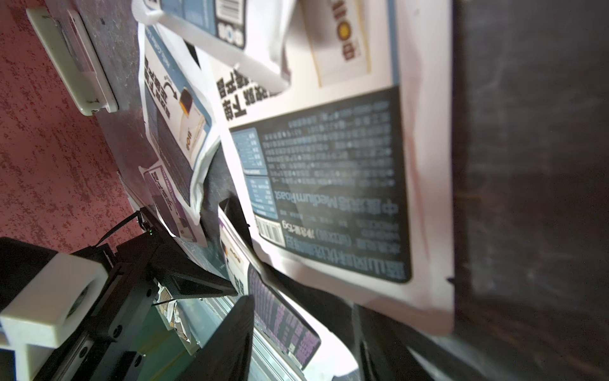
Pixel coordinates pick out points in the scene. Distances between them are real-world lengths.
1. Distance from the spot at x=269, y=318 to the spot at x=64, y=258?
11.6 centimetres
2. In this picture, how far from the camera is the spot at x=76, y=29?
24.5 centimetres
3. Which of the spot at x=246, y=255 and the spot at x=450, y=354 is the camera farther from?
the spot at x=246, y=255
